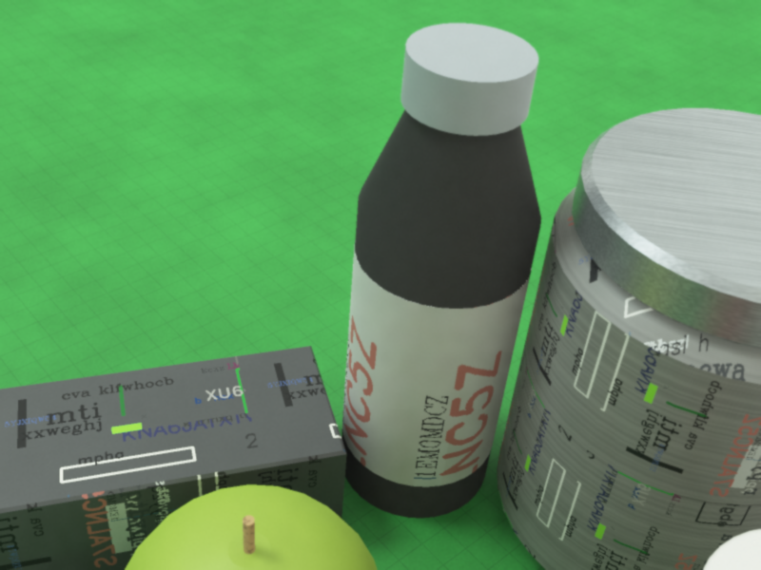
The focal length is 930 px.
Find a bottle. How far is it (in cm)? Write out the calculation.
Pixel: (440, 273)
Endpoints: (353, 264), (529, 277)
Size in pixels = √((529 - 353)² + (277 - 264)²) = 176 px
Real size ≈ 4.5 cm
Distance = focal length · real size / size in pixels = 930 · 4.5 / 176 = 23.8 cm
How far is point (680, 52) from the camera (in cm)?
55.4
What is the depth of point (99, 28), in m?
0.52
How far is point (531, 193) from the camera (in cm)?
22.6
